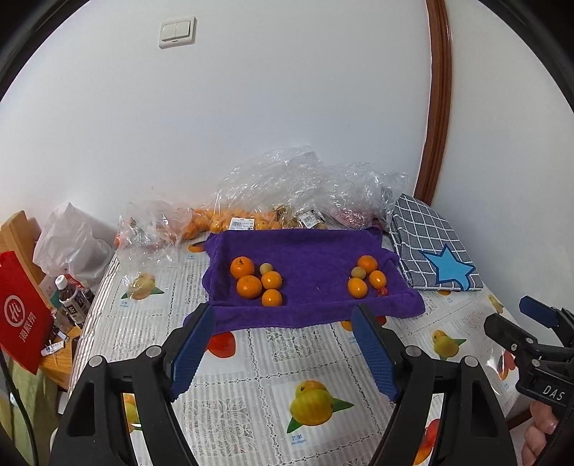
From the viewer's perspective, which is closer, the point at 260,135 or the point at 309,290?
the point at 309,290

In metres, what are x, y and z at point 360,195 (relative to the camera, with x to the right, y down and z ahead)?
(0.184, -0.128, 0.498)

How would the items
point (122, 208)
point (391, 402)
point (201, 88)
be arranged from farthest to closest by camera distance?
1. point (122, 208)
2. point (201, 88)
3. point (391, 402)

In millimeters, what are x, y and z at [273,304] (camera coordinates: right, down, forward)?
(-14, 83, 319)

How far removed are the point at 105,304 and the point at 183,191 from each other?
348 millimetres

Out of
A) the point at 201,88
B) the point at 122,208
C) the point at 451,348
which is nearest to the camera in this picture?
the point at 451,348

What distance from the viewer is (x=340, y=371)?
0.254 meters

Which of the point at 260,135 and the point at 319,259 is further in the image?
the point at 260,135

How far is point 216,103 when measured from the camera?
42.8 cm

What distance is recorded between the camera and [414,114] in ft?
1.750

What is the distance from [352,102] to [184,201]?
537 mm

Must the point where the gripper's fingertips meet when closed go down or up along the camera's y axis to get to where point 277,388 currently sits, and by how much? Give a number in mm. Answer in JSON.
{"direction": "down", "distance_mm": 137}

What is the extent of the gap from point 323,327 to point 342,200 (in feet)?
1.091

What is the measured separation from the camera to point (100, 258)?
44.5 cm

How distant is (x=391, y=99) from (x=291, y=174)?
16.10 inches

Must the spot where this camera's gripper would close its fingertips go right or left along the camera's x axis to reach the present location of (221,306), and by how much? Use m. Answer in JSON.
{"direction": "left", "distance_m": 0.085}

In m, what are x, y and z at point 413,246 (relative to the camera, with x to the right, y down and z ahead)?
(0.311, -0.004, 0.462)

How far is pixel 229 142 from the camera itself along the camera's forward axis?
493mm

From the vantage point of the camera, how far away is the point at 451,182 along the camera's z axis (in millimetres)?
560

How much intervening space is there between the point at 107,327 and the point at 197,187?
403 mm

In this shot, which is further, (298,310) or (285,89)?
(285,89)

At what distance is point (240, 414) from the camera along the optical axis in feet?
0.651

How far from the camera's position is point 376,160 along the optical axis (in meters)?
0.609

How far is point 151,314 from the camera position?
0.985 feet

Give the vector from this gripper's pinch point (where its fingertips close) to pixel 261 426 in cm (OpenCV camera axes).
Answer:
(-2.4, 16.5, 5.7)

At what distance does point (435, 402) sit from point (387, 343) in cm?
27.0

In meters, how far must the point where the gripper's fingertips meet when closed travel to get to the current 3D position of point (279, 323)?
0.189
